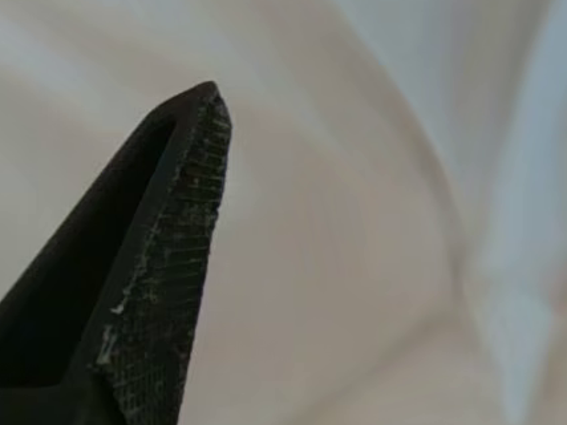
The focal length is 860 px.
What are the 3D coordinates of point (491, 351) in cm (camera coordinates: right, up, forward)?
(5.8, -3.9, 23.5)

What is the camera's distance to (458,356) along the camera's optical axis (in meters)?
0.237

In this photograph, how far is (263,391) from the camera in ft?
0.800

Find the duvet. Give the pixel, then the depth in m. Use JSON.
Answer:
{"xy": [531, 267], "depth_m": 0.233}

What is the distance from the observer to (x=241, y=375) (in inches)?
9.59

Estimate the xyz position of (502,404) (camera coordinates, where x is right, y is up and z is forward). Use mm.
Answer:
(61, -53, 236)

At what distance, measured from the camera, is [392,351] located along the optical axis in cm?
23.9

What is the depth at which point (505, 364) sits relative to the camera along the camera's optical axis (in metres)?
0.235

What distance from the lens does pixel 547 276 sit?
23.3 cm

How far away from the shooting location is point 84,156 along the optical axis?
18.0 centimetres

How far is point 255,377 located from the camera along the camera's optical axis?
0.243 m
